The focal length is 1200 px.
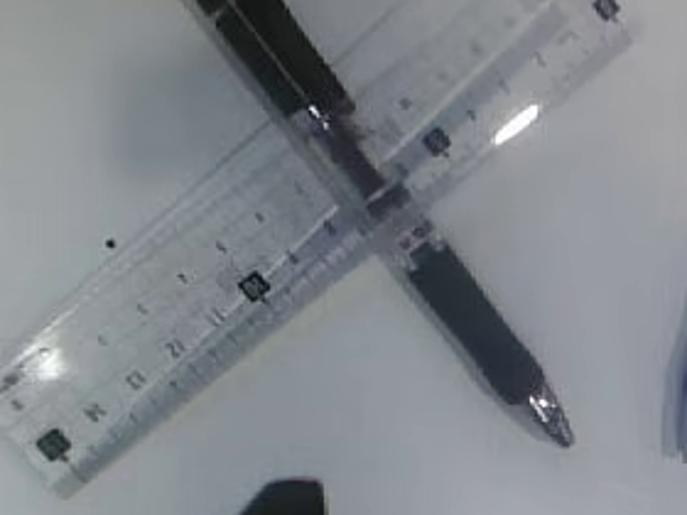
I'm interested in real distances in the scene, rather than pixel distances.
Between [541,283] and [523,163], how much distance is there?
0.094 feet

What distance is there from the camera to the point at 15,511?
0.250 m

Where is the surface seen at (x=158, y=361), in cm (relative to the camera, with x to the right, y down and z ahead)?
(-3.8, 2.1, 25.5)

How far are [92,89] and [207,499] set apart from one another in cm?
8.8

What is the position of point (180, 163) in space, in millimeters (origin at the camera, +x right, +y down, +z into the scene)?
(-34, -20, 262)

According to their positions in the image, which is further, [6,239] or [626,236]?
[626,236]

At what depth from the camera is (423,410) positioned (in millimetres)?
269

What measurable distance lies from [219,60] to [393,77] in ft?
0.123

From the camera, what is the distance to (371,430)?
0.266 meters

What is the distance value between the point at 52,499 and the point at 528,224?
0.387 ft

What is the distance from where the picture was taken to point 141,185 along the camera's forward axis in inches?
10.23

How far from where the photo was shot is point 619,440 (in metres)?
0.279

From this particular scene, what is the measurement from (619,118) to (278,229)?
0.089m

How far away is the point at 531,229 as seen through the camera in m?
0.279

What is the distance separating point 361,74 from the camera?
27.1 cm

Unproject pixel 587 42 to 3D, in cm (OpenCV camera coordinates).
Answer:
(5.5, -4.8, 26.6)

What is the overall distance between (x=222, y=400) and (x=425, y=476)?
0.048 meters

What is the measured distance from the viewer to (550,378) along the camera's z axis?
0.908 feet

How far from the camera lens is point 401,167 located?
263 mm

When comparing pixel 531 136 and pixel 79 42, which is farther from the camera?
pixel 531 136
